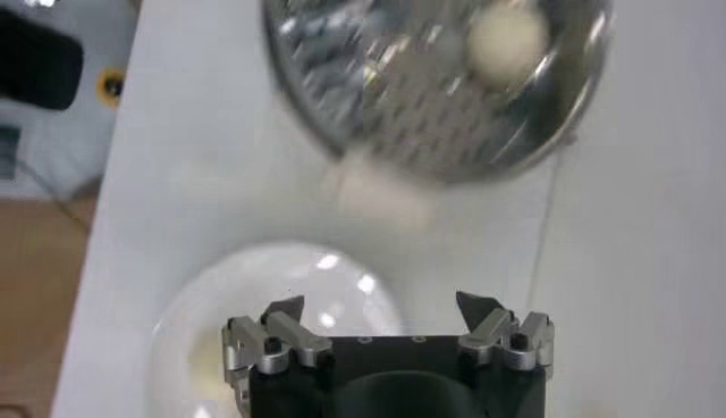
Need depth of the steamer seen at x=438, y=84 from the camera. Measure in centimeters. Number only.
36.3
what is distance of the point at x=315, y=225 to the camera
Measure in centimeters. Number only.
47.9
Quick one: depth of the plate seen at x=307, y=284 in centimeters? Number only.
46.8
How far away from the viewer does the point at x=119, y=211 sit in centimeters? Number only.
41.9
